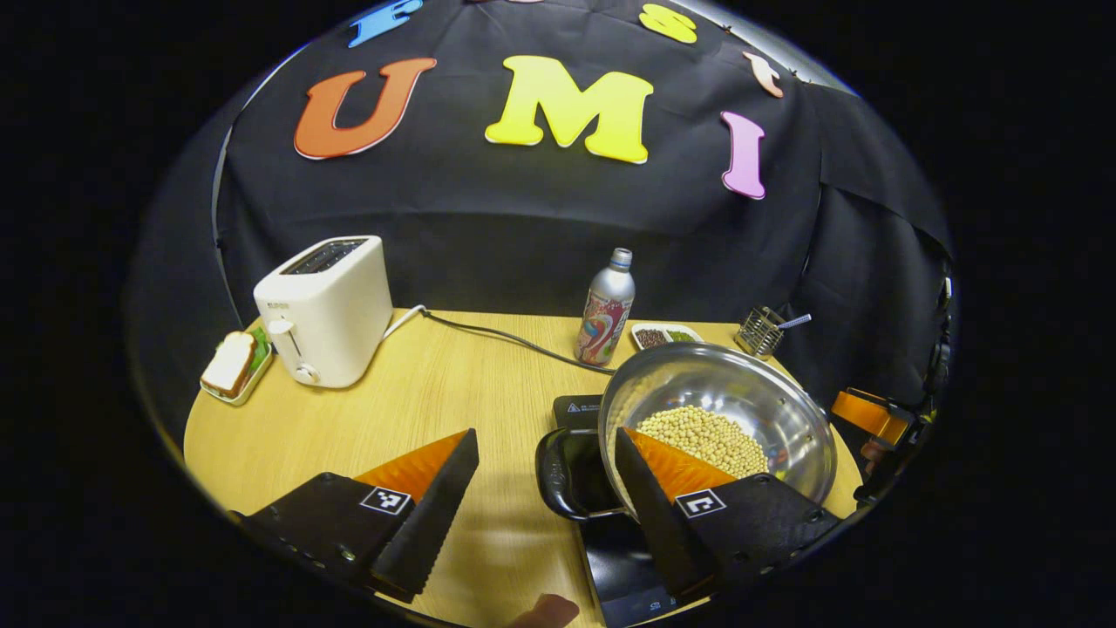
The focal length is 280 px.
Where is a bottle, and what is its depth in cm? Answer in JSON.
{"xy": [610, 297], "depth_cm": 30.4}
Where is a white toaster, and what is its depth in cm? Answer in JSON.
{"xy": [323, 297], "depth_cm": 17.9}
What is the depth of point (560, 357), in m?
0.347
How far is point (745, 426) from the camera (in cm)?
22.6
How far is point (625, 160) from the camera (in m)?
0.430
